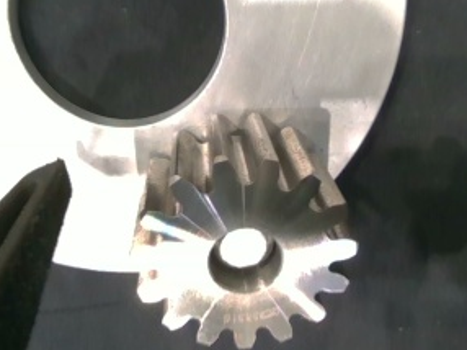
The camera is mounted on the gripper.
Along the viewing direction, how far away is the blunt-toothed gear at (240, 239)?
~11.6 centimeters
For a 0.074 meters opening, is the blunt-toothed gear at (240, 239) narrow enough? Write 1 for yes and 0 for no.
1
